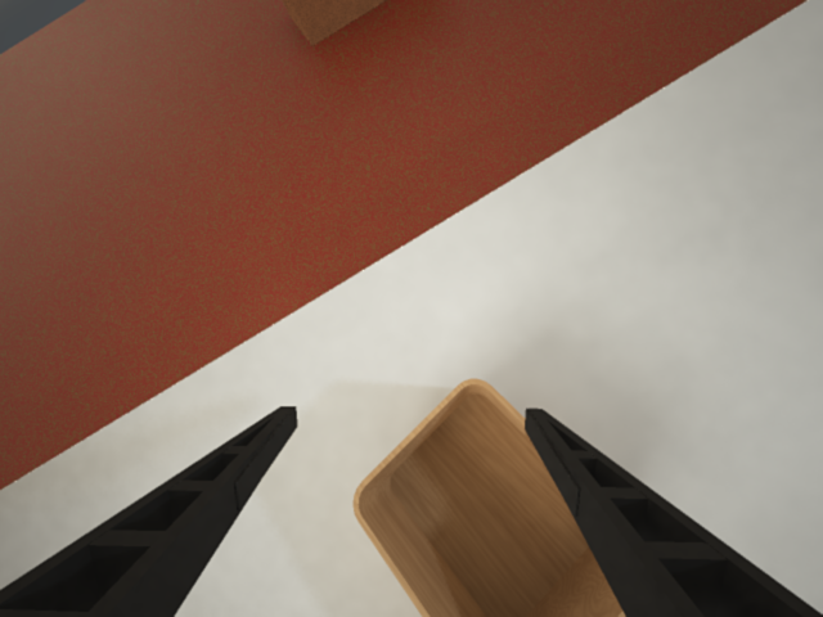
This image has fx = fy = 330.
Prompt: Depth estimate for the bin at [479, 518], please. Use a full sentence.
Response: The bin is at a depth of 7.7 in.

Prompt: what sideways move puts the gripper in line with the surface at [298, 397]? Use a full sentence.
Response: Compared with the fingertips, the surface at [298, 397] sits off to the side by 3.5 in to the left.

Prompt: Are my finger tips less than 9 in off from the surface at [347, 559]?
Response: yes

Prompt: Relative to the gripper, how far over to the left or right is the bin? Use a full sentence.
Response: The left/right displacement of the bin relative to the tool tip is 1.5 in to the right.

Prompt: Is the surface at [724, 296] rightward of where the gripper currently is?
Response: yes

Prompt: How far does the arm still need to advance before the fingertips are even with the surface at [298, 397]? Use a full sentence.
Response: Along the tool axis, the surface at [298, 397] sits beyond the tool tip by 5.0 in.

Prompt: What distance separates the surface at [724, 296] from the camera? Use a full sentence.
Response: The camera is separated from the surface at [724, 296] by 8.2 in.

